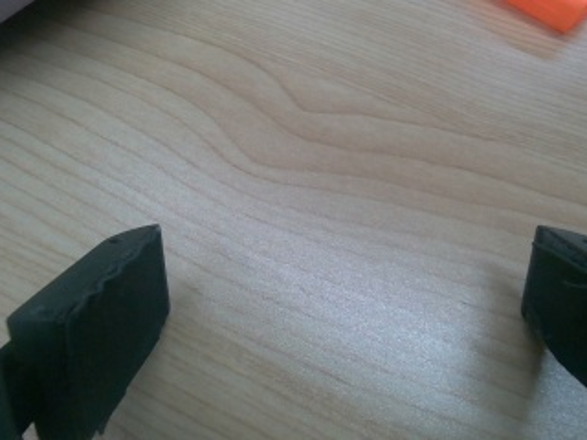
- Estimate the distance that separates the point at x=199, y=246 and the point at x=380, y=101. [cm]
- About 7cm
- What depth does the camera see the point at x=380, y=101 at in cm?
- About 13cm
- Where along the depth axis is the point at x=393, y=109, counting from the camera in cm?
- About 13cm
- Give me the range from the camera to the point at x=188, y=334. [cm]
- About 10cm
- Measure the point at x=376, y=351 to the point at x=188, y=334, straight line. [cm]
- About 5cm
- Find the distance between the point at x=32, y=195 and the camera. [cm]
- About 12cm
- From the camera, how far is the point at x=376, y=351 in cm?
- About 9cm
